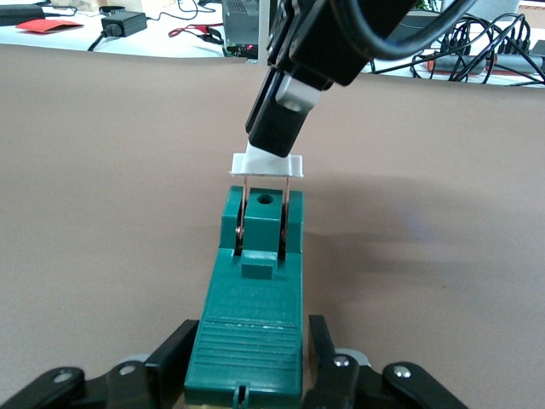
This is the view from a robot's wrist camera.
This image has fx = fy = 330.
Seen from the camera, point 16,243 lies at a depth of 199 millimetres.
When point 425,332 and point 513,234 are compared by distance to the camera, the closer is point 425,332.
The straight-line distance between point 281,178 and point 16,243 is 168 millimetres.
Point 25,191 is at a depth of 239 millimetres.
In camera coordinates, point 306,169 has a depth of 285 millimetres.
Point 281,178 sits 220 millimetres from the camera.
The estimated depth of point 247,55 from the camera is 564 millimetres.
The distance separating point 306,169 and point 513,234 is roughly 161 millimetres.
